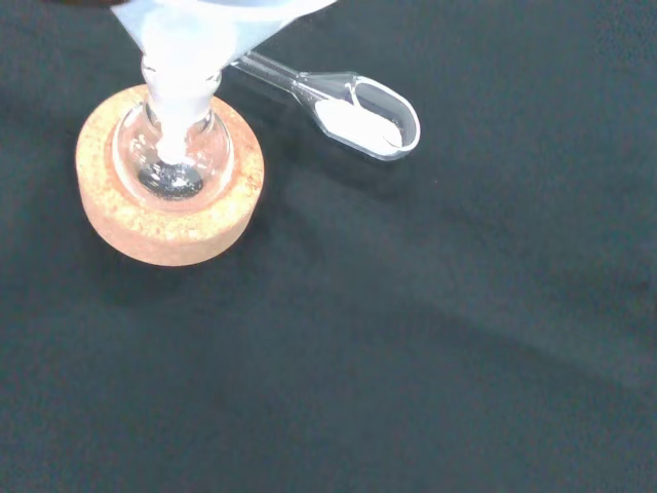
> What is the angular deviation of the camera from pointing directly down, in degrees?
29
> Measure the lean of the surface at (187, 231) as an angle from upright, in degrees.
82
